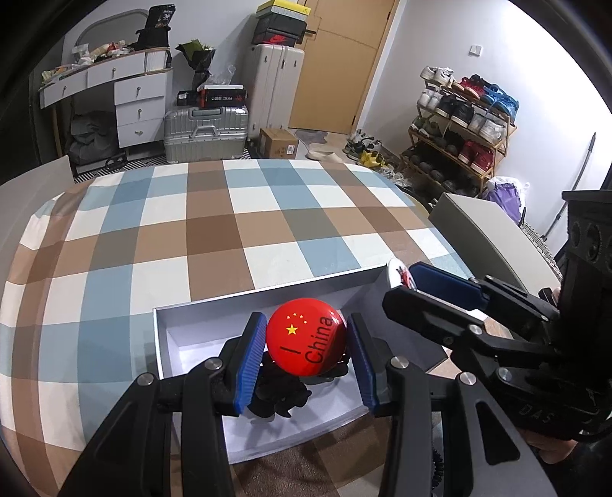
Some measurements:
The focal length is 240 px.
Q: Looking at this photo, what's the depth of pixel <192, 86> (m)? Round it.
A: 1.20 meters
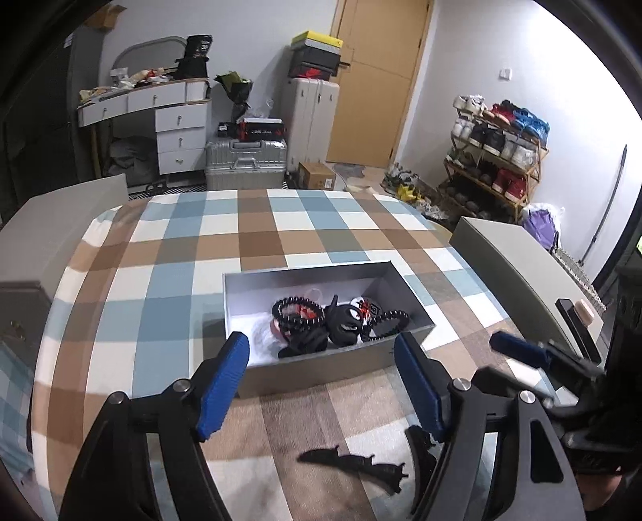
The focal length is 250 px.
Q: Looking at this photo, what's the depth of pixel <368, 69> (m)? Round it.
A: 1.56 meters
